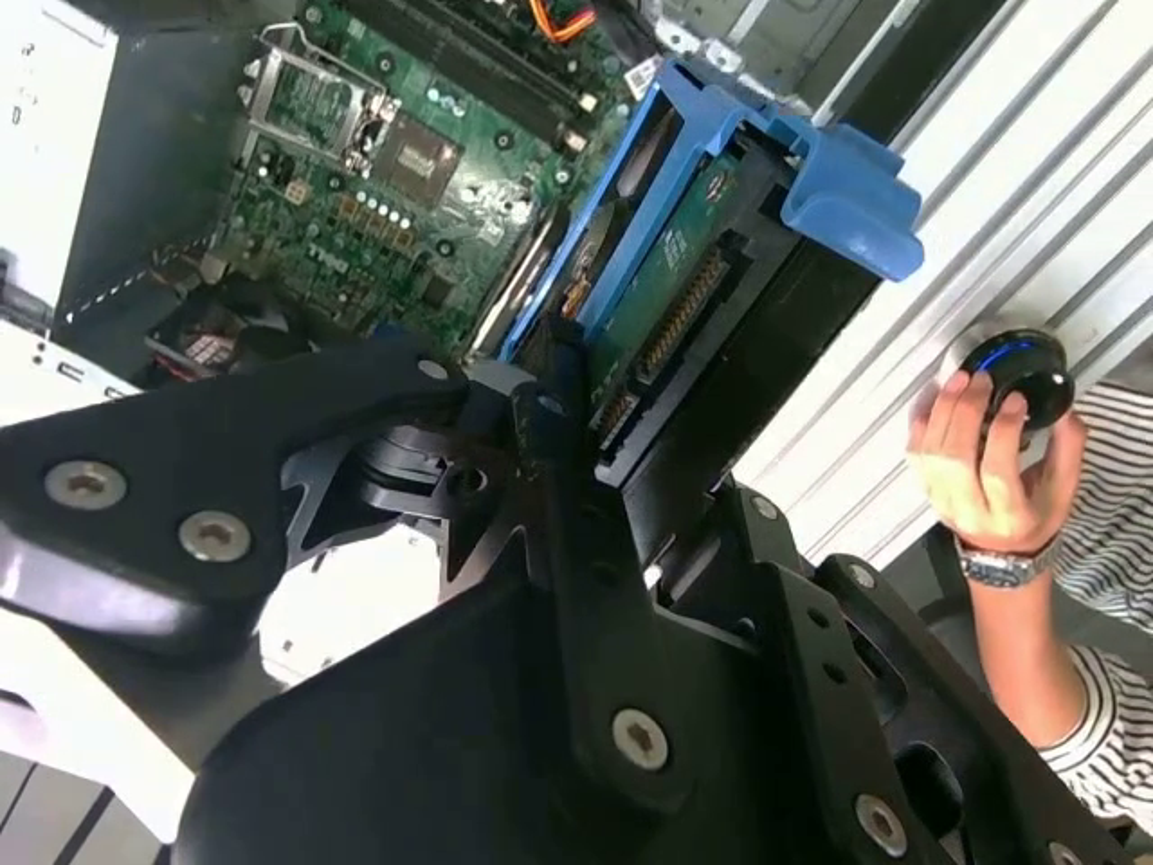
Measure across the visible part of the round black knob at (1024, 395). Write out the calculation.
Actual size ~ 6.5 cm
Endpoints: (1002, 332), (1038, 431)
Apparent size = sqrt((1038 - 1002)**2 + (431 - 332)**2) = 105 px
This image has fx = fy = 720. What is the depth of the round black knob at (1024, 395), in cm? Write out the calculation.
Distance from the camera = focal length * actual size / apparent size = 720 * 6.5 / 105 = 44.6 cm
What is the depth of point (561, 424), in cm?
11.6
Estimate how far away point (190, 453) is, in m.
0.074
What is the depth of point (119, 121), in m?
0.292
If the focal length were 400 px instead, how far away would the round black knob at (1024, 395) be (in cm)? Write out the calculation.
Distance from the camera = focal length * actual size / apparent size = 400 * 6.5 / 105 = 24.8 cm
